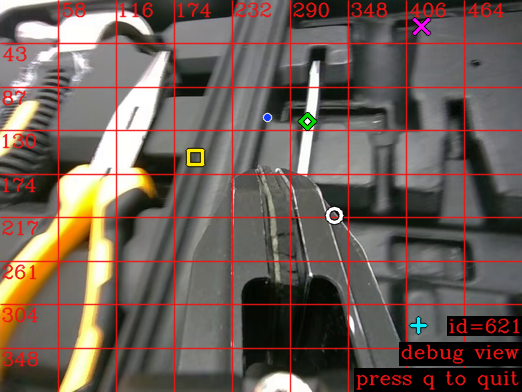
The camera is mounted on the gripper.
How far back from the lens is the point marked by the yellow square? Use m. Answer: About 0.114 m
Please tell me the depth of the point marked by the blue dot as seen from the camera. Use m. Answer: About 0.128 m
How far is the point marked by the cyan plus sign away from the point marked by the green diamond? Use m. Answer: About 0.079 m
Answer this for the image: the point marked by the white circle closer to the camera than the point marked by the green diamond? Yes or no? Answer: Yes
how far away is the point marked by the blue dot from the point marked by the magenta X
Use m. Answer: About 0.083 m
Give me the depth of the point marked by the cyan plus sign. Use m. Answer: About 0.090 m
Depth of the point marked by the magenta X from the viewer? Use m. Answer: About 0.141 m
